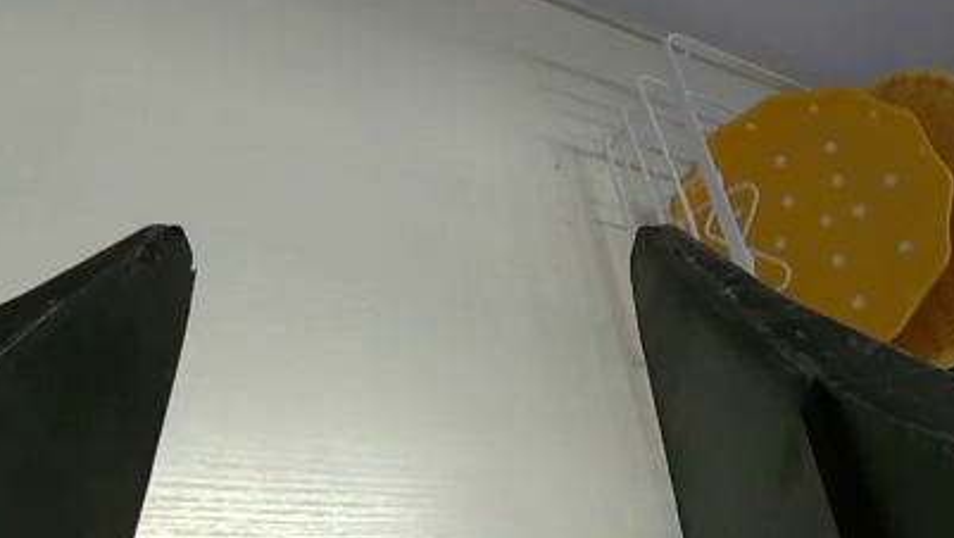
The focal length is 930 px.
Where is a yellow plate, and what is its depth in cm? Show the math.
Position in the image: (852, 208)
Edges: (753, 247), (951, 172)
Size in the image = √((951 − 753)² + (247 − 172)²) = 212 px
Physical size ≈ 12.4 cm
Depth = focal length × physical size ÷ size in the image = 930 × 12.4 ÷ 212 = 54.4 cm
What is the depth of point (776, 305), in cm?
10.4
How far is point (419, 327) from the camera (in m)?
0.51
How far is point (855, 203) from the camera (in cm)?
58.8
